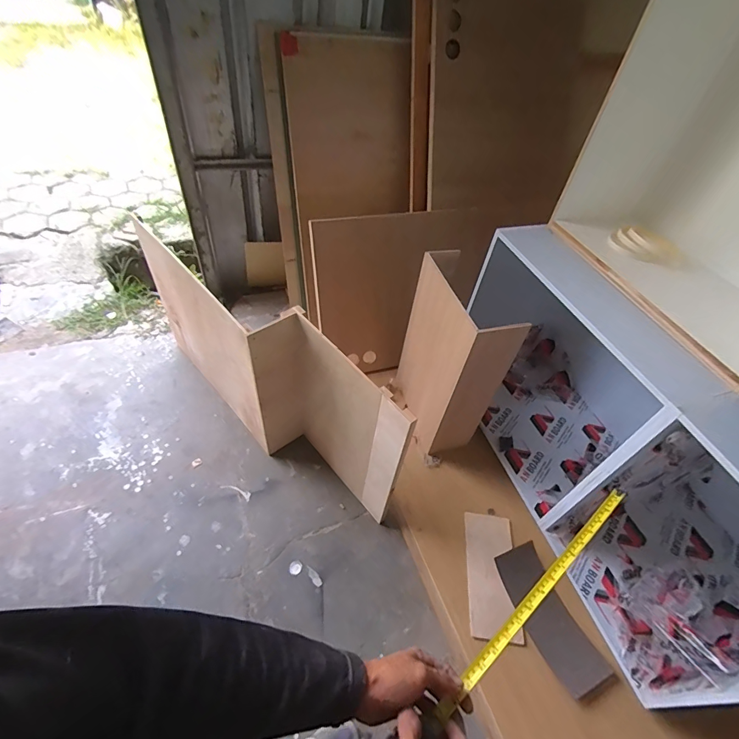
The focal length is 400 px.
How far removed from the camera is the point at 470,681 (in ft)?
1.624

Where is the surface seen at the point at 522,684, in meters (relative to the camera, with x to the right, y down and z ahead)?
(0.452, 0.929, 1.183)

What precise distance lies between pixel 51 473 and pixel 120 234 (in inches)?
47.72

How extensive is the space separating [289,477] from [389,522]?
16.55 inches

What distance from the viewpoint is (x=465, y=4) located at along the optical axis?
1.329 m

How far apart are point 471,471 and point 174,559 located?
1.098 meters

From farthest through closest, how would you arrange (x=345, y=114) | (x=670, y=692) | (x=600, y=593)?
1. (x=345, y=114)
2. (x=600, y=593)
3. (x=670, y=692)

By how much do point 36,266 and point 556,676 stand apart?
272.5cm

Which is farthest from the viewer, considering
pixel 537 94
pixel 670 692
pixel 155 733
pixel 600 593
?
pixel 537 94

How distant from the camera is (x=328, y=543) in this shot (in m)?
1.424

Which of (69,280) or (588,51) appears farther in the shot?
(69,280)

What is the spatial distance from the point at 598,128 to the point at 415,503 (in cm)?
132.7

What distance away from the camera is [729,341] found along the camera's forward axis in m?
1.159

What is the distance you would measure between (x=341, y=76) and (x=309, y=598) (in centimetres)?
177.0

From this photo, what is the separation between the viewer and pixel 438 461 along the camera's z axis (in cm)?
160.0

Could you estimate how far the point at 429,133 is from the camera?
1.518 meters

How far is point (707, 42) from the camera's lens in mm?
1026

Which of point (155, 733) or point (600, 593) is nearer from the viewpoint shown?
point (155, 733)

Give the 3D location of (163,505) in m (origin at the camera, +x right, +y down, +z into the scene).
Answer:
(-0.734, 0.487, 1.433)

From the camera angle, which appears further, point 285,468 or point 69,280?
point 69,280

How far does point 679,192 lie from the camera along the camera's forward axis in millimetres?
1296

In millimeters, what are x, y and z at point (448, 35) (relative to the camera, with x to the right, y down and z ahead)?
(269, -1137, 1369)

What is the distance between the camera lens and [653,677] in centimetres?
111.1
